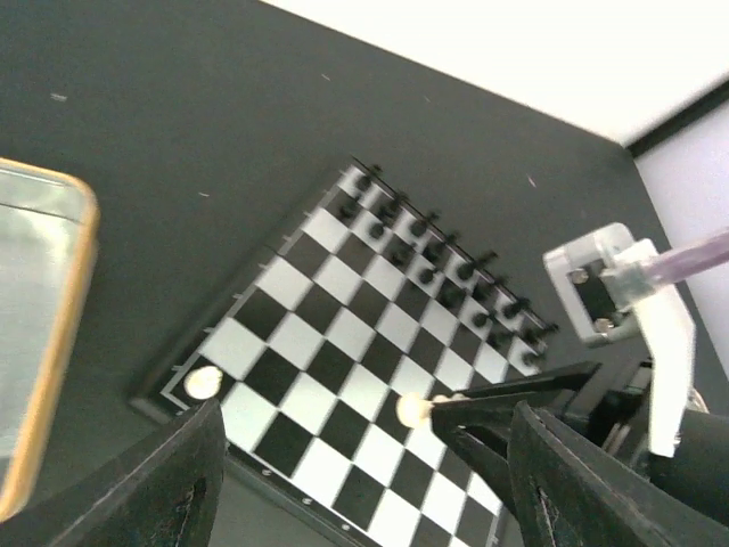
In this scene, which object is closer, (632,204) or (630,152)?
(632,204)

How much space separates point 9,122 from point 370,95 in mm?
331

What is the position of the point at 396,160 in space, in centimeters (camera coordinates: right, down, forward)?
(3.2, -12.4, 47.4)

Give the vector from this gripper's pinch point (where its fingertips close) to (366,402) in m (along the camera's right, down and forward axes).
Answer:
(-0.001, 0.059, 0.231)

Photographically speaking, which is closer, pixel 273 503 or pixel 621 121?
pixel 273 503

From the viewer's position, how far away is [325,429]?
304mm

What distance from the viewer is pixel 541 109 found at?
70.8cm

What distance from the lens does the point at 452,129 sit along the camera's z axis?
0.55 meters

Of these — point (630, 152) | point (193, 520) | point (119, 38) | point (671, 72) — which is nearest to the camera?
point (193, 520)

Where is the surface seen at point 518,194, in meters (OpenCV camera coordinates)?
(0.191, -0.103, 0.561)

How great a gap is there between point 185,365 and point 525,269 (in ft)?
1.24

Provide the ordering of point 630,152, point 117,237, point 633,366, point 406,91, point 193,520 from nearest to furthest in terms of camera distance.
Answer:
point 193,520 → point 633,366 → point 117,237 → point 406,91 → point 630,152

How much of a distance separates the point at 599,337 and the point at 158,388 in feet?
0.78

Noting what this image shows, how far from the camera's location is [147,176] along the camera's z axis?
0.33 metres

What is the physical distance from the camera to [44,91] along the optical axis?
0.32m

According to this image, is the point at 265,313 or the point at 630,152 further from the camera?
the point at 630,152

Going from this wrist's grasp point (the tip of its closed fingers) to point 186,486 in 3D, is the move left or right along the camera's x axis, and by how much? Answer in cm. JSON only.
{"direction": "left", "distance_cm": 3.3}

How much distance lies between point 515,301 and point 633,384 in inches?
10.81

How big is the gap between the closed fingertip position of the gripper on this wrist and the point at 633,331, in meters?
0.10

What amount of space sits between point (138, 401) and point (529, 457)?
0.24 meters

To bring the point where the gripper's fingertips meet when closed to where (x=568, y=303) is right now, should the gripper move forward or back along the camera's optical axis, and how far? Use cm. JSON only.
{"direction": "forward", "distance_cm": 6.3}

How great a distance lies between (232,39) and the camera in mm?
432

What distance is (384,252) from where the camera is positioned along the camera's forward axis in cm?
39.3

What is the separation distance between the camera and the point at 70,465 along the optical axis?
243mm

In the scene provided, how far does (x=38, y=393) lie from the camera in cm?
20.4

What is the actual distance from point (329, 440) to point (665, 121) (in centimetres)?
81.5

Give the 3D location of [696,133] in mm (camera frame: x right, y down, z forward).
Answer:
(561, -243, 752)
